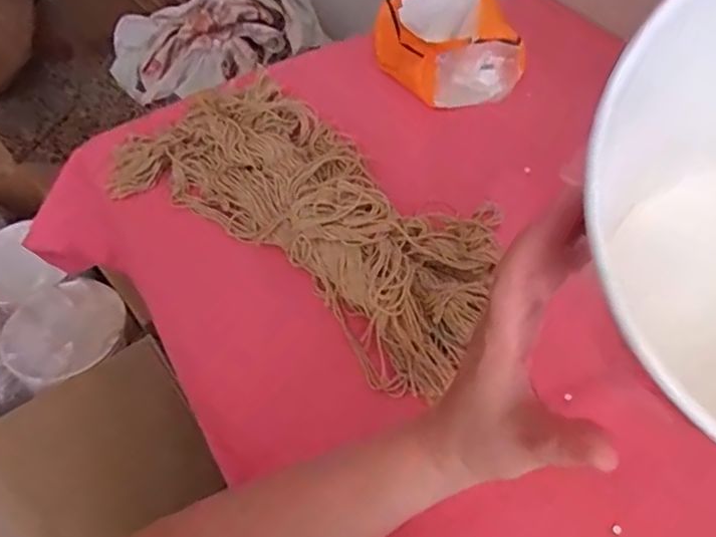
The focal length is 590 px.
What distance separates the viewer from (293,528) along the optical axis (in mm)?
299

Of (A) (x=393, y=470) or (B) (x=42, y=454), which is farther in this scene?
(B) (x=42, y=454)

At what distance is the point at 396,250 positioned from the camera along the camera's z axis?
43.7cm

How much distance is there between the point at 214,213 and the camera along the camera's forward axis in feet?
1.730

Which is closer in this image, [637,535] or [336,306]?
[637,535]

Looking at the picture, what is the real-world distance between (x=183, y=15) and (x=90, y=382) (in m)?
0.731

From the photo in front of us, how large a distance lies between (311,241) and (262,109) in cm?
17.8

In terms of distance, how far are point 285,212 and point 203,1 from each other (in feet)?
2.734

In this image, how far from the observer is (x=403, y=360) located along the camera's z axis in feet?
1.359

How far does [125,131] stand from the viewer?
605mm

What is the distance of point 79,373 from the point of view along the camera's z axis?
0.795 metres

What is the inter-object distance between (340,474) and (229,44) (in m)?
0.981

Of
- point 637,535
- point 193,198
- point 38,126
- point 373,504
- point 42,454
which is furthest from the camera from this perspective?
point 38,126

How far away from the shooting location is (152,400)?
2.853 ft

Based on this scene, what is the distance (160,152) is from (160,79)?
2.187ft

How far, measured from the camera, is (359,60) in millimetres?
748

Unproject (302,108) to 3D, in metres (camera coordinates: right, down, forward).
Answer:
(-0.051, -0.151, 0.591)

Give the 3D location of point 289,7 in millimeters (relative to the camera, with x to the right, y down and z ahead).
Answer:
(-117, -458, 1110)

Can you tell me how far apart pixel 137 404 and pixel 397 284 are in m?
0.587

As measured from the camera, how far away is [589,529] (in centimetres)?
34.1

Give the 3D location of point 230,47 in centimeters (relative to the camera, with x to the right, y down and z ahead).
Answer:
(-22.4, -39.0, 111.8)

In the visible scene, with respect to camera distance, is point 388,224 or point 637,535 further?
point 388,224

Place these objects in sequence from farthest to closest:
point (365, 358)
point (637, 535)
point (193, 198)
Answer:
point (193, 198)
point (365, 358)
point (637, 535)
